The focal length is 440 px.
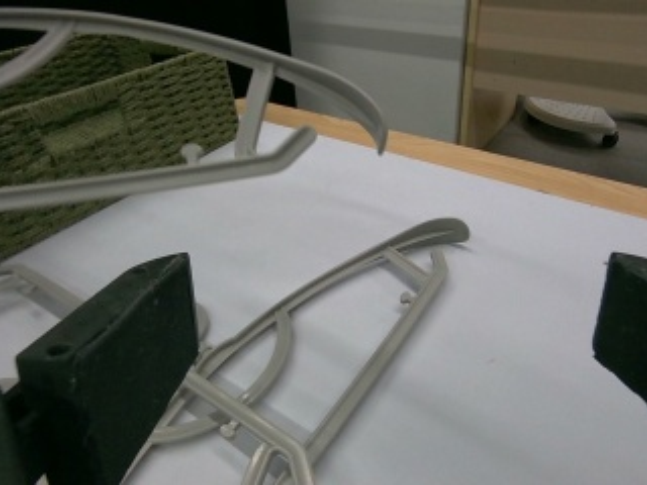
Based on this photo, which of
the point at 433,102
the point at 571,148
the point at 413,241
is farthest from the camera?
the point at 571,148

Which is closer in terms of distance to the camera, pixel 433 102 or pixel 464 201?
pixel 464 201

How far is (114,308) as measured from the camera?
68 mm

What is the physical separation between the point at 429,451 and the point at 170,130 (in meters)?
0.44

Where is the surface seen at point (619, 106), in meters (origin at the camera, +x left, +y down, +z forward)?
(-0.851, -0.393, 1.195)

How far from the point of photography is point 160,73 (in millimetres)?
495

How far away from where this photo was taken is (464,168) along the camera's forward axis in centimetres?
50.8

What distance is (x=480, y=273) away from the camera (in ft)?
1.14

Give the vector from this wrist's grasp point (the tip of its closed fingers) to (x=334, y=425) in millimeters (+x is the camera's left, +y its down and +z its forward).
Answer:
(10, 96, 139)

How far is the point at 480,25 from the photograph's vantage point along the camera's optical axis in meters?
1.33

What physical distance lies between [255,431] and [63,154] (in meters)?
0.34

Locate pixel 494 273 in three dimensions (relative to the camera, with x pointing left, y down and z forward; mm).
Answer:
(-138, 25, 344)

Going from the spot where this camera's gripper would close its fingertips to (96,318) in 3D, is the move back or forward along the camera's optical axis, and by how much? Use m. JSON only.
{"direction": "back", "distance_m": 0.046}

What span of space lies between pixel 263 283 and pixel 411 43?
1351mm

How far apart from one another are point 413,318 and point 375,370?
50mm

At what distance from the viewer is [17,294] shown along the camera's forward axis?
390 mm

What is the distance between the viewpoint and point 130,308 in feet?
0.23

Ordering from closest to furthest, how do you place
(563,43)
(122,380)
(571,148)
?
(122,380) → (563,43) → (571,148)

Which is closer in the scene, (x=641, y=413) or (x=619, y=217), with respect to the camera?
(x=641, y=413)

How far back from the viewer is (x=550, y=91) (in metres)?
1.29

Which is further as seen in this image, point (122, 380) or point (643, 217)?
point (643, 217)

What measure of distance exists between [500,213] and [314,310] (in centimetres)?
20.4

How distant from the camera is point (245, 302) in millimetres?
352

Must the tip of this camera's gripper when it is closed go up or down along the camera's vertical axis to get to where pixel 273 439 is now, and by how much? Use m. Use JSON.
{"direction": "down", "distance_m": 0.102}

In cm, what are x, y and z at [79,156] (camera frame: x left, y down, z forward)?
(24.3, -8.6, 45.5)

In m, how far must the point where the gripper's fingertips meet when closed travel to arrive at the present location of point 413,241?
0.27

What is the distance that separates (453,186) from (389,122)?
1289 mm
